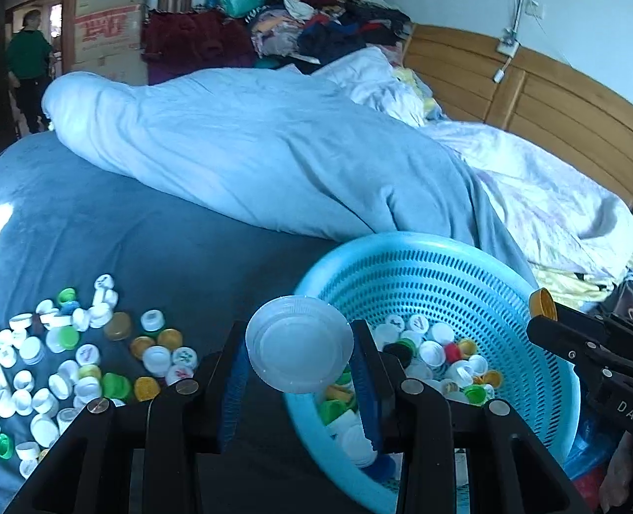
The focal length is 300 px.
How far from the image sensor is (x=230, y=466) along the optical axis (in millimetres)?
234

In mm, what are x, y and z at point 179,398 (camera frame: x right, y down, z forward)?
(-36, 38, 69)

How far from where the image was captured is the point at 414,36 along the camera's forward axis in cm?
122.0

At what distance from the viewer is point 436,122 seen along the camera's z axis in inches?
35.50

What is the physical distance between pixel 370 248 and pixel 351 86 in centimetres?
102.2

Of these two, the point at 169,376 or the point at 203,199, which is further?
the point at 203,199

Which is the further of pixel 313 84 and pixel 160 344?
pixel 313 84

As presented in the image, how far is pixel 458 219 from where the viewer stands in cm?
50.8

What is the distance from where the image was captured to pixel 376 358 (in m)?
0.095

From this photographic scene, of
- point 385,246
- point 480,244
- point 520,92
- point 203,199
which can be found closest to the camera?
point 385,246

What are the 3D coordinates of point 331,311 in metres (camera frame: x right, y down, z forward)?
(0.006, 0.021, 0.118)

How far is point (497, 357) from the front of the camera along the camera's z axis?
371 millimetres

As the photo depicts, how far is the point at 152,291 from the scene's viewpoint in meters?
0.382

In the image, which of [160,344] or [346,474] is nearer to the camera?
[346,474]

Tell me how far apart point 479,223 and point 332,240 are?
27.0 cm

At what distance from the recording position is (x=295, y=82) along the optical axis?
1.041 meters

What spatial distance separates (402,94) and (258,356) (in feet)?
3.426

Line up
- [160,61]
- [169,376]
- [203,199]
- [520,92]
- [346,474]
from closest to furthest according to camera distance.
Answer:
[346,474] → [169,376] → [203,199] → [520,92] → [160,61]

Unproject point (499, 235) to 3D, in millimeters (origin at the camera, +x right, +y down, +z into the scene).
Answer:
(327, -38, 471)

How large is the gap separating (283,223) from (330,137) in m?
0.273

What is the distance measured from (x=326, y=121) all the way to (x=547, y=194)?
0.615 metres

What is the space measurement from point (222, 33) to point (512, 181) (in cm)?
148.3

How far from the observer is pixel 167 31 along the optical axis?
1077mm
